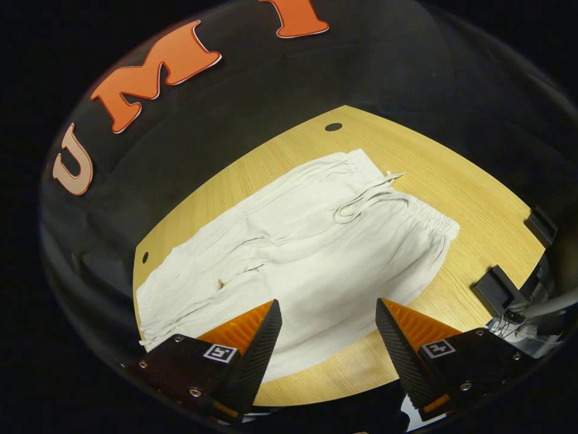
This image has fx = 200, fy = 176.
How far is point column 315, row 125 from me, looking through this camera? Report lengths in cm.
Answer: Point column 315, row 125 sits about 57.2 centimeters away.
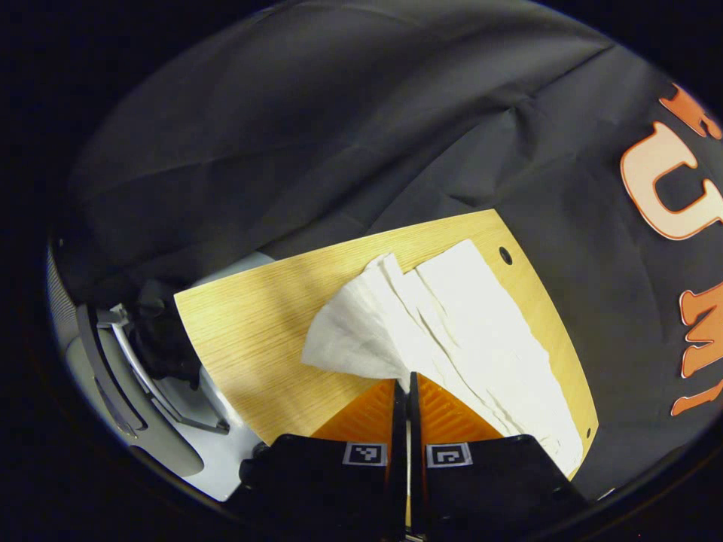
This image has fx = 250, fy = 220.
How far is point column 523, row 137 from me, looking through this camera? Report lengths in cm.
Answer: Point column 523, row 137 sits about 42.7 centimeters away.
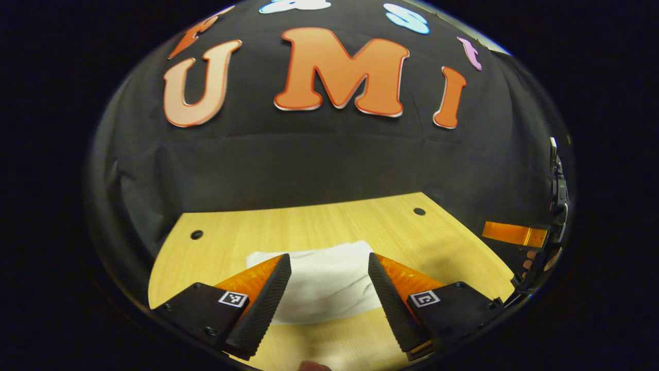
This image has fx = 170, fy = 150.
How far is point column 412, row 215 from me, looking through this camera? Report lengths in cm.
Answer: Point column 412, row 215 sits about 58.6 centimeters away.
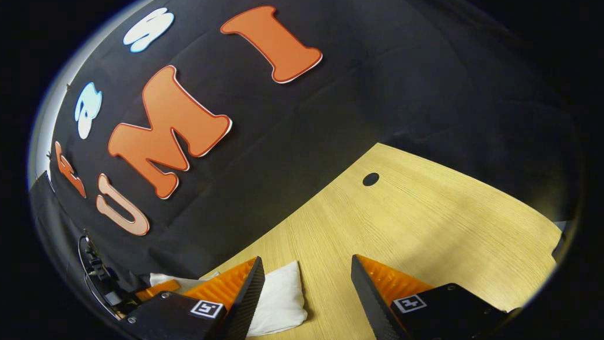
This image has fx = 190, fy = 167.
How far is point column 321, row 78 from me, looking through this camera? Report lengths in cm.
Answer: Point column 321, row 78 sits about 44.4 centimeters away.
